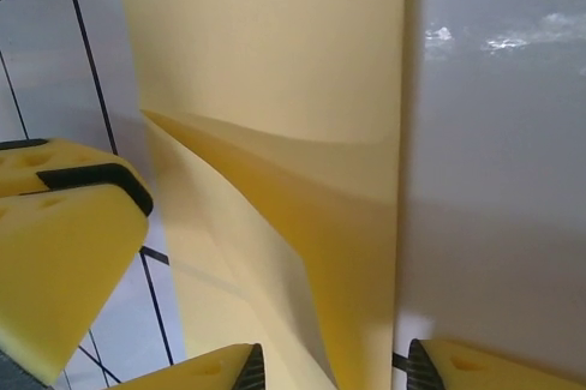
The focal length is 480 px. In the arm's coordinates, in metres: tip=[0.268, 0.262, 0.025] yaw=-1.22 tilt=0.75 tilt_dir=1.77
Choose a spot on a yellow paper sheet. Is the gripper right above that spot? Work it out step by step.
Yellow paper sheet: pixel (263, 3)
Where the gripper would land: (378, 333)
Offset right in the image: about -0.028 m
Offset up in the image: about 0.067 m
Image right, in the arm's axes = (cos(yaw), sin(yaw)) = (cos(-1.22), sin(-1.22)) = (0.344, -0.939)
Image up, in the arm's axes = (-sin(yaw), cos(yaw)) = (0.939, 0.344)
Move = offset right * image right + offset up * image up = -0.028 * (0.344, -0.939) + 0.067 * (0.939, 0.344) = (0.053, 0.049) m
Target = tip + move = (0.268, 0.262) + (0.053, 0.049) = (0.321, 0.311) m
Distance to move = sqrt(0.053^2 + 0.049^2) = 0.072 m
Lined up (within 0.02 m)? 0.072 >= 0.02, so no
